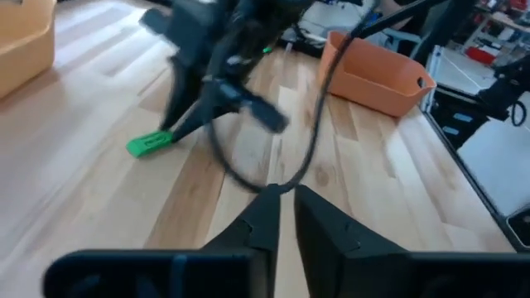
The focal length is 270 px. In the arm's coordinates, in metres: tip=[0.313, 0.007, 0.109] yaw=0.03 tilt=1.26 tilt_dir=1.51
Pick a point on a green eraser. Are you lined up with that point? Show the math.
Green eraser: pixel (149, 144)
Spot straight below the gripper: below the image
Offset right in the image ~ -0.103 m
Offset up in the image ~ 0.138 m
Image right, in the arm's axes = (cos(yaw), sin(yaw)) = (cos(0.03), sin(0.03)) = (1.000, 0.030)
Image up, in the arm's axes = (-sin(yaw), cos(yaw)) = (-0.030, 1.000)
Move = offset right * image right + offset up * image up = -0.103 * (1.000, 0.030) + 0.138 * (-0.030, 1.000) = (-0.107, 0.135) m
Goal = tip + move = (0.313, 0.007) + (-0.107, 0.135) = (0.206, 0.142) m
Length of the move = sqrt((-0.107)**2 + 0.135**2) = 0.172 m
Lined up (within 0.02 m)? 0.172 >= 0.02, so no
